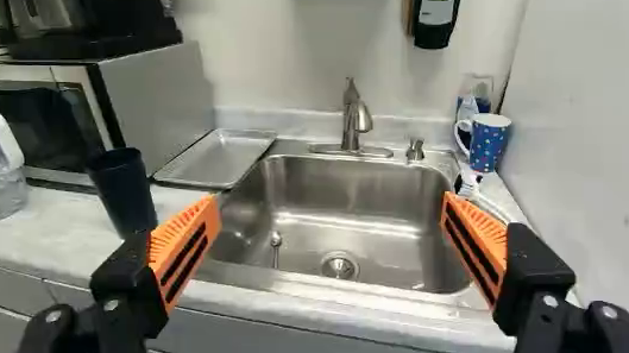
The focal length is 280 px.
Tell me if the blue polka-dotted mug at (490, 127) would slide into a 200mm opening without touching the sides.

Yep.

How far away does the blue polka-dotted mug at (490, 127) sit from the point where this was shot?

704mm.

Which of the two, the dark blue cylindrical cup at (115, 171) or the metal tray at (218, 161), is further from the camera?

The metal tray.

